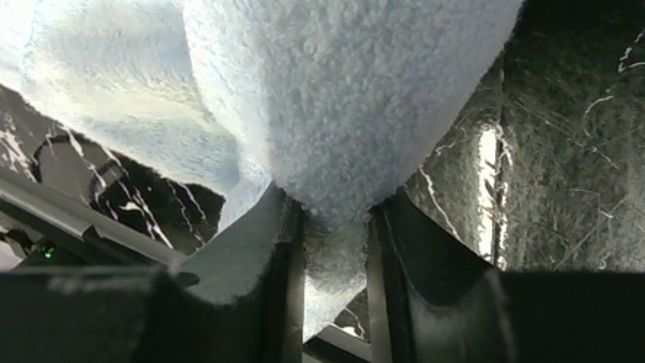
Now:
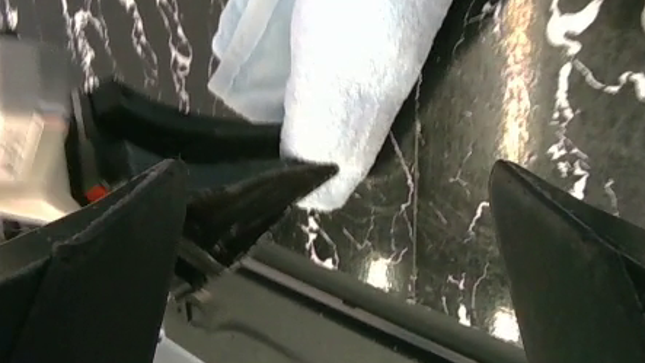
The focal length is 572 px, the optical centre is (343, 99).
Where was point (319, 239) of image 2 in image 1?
hidden
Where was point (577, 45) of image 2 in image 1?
out of view
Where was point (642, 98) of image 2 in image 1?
out of view
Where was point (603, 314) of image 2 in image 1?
on the gripper
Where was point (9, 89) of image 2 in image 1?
out of view
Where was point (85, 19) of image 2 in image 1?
out of view
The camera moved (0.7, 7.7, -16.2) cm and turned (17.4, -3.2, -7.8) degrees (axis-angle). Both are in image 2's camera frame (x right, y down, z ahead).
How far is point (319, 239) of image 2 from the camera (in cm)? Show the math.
In image 1: hidden, so can't triangulate
Depth by eye ≈ 39.0 cm
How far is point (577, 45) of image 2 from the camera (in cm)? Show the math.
In image 1: out of view, so can't triangulate
Depth by eye ≈ 25.0 cm
